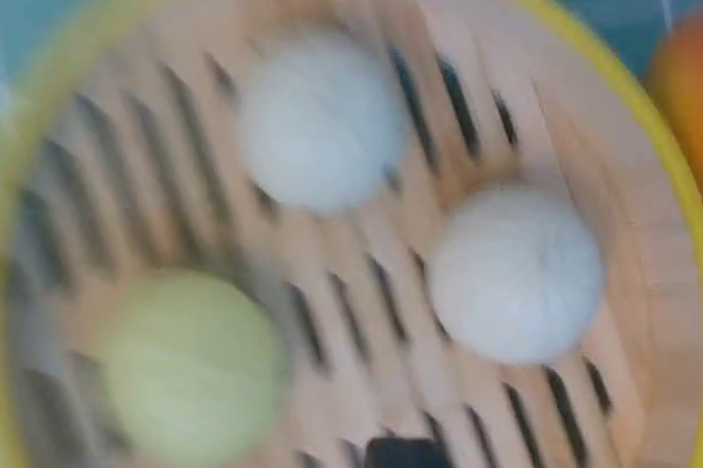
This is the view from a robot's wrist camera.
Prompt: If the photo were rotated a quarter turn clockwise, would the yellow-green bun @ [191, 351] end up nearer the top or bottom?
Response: top

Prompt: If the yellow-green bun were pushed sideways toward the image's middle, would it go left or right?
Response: right

